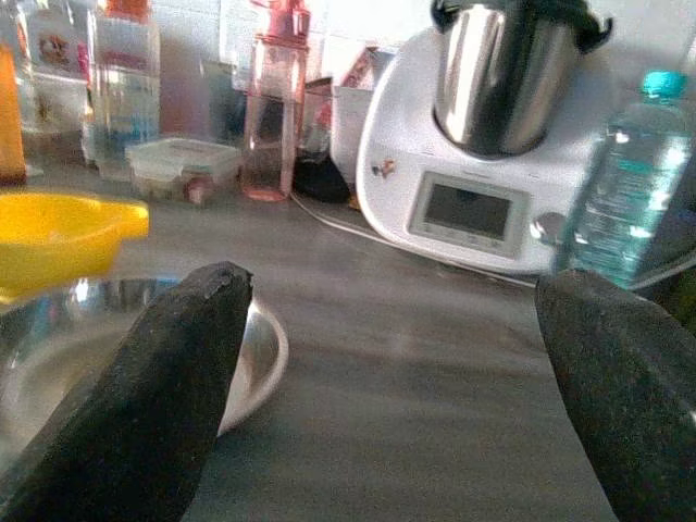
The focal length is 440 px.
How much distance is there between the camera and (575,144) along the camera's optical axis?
53.1cm

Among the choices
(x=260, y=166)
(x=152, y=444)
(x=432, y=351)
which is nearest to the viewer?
(x=152, y=444)

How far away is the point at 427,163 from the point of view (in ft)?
1.736

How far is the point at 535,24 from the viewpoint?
1.518 feet

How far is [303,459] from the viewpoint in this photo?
0.221 m

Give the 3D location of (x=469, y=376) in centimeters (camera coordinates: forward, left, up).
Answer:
(31.3, -8.6, -8.9)

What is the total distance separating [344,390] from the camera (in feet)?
0.905

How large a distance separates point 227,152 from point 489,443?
496mm

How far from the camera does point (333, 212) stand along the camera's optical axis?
0.622 meters

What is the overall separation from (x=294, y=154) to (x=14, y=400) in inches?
19.62

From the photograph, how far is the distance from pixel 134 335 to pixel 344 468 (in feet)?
0.606

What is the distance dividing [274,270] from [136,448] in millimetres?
366

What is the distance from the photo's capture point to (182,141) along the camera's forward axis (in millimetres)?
607

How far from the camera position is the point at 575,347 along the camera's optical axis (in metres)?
0.085

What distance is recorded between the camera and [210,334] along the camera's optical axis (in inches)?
3.00

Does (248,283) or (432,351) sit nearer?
(248,283)

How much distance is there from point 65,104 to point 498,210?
1.952 ft

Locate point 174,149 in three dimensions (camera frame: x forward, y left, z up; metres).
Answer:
(0.564, 0.226, 0.134)

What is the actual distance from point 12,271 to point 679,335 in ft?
1.083

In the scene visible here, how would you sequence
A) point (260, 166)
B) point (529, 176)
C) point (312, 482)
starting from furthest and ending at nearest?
point (260, 166) > point (529, 176) > point (312, 482)

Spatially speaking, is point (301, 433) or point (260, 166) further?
point (260, 166)

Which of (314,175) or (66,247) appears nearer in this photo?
(66,247)

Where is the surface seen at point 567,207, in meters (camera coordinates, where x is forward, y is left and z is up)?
(0.490, -0.244, 0.052)
